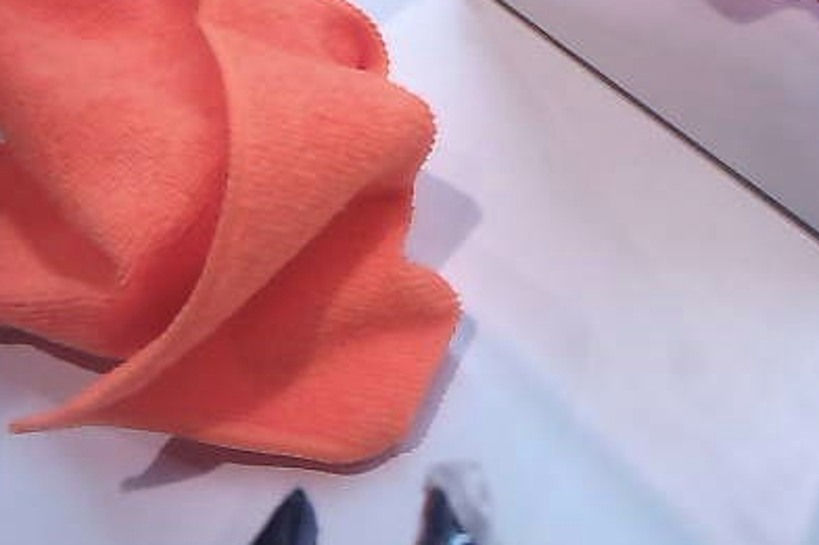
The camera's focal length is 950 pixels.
If you had to point to where the cloth at (176, 159) isn't, would you point right or left of centre?
Options: right | left
right
Hit the cloth at (176, 159) from its left side, as seen in the image: would it move toward the picture's middle?
Options: no | yes
yes
